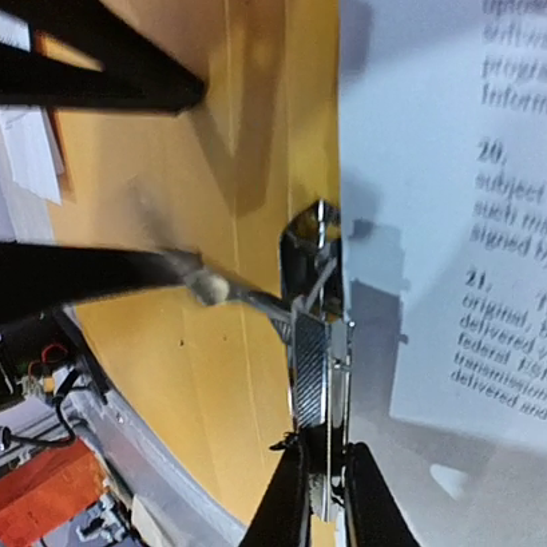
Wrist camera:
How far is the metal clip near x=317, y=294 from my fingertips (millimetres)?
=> approximately 40 millimetres
